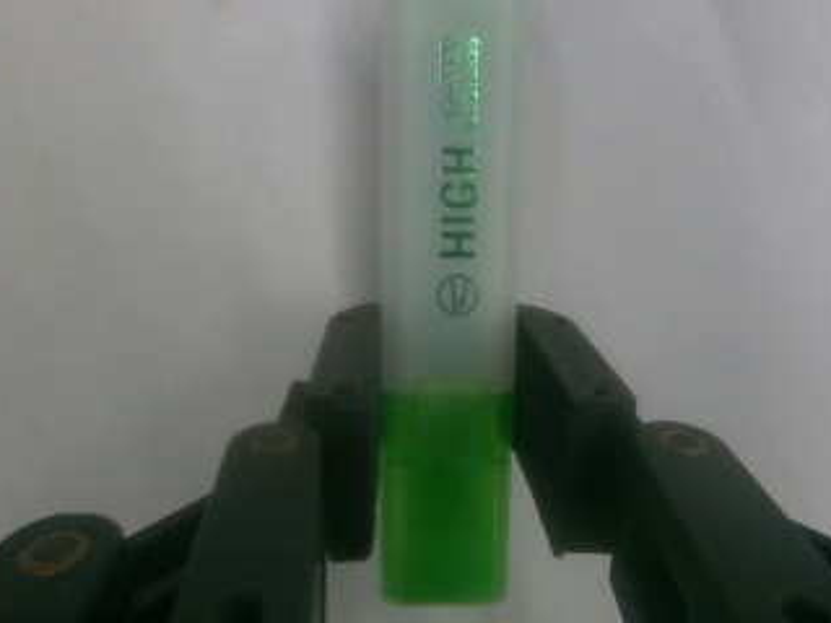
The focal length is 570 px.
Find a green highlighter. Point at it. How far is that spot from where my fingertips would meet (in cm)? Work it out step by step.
Where the fingertips would meet: at (441, 345), depth ≈ 11.2 cm
Green highlighter: at (453, 37), depth ≈ 7.6 cm
Ahead = object depth - fingertip depth = 7.6 - 11.2 = -3.6 cm
Right of the fingertips ≈ -0.1 cm
Down from the fingertips ≈ -4.4 cm
Distance = √(ahead² + right² + down²) = √((-3.6)² + (-0.1)² + (-4.4)²) = 5.7 cm
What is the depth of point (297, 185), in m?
0.119
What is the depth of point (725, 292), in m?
0.133
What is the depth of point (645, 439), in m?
0.066
